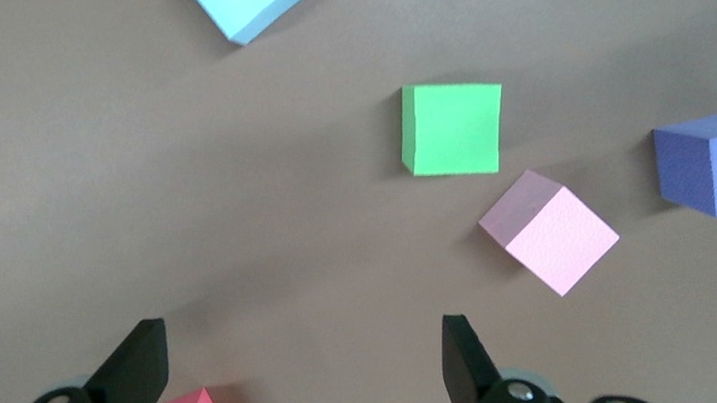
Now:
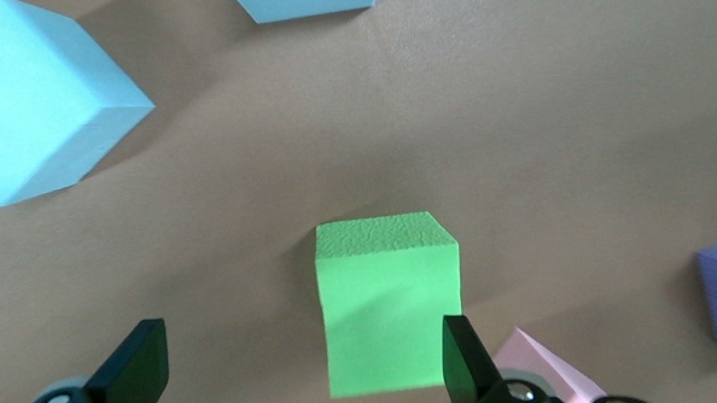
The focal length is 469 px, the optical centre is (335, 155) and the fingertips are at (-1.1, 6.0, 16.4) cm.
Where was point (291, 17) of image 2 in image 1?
out of view
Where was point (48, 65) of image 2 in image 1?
out of view
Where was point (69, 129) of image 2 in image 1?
out of view
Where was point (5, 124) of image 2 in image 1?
out of view
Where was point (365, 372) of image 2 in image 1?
[436, 162]
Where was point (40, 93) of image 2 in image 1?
out of view
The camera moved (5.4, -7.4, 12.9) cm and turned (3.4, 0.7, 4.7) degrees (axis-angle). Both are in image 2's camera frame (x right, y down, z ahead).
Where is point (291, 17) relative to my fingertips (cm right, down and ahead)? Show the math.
In image 1: out of view, so can't triangulate
Depth ≈ 22.9 cm
Right of the camera = (x - centre x) × depth / focal length = (291 - 335) × 22.9 / 469 = -2.1 cm
Down from the camera = (y - centre y) × depth / focal length = (17 - 155) × 22.9 / 469 = -6.7 cm
Offset = (right, down, depth) - fingertips = (-2.1, -6.7, 22.9) - (-1.1, 6.0, 16.4) = (-1.0, -12.7, 6.5) cm
Between the fingers? no
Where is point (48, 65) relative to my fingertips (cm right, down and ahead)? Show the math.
In image 1: out of view, so can't triangulate
Depth ≈ 18.0 cm
Right of the camera ≈ -11.2 cm
Down from the camera ≈ -3.5 cm
Offset = (right, down, depth) - fingertips = (-11.2, -3.5, 18.0) - (-1.1, 6.0, 16.4) = (-10.1, -9.5, 1.6) cm
Between the fingers? no
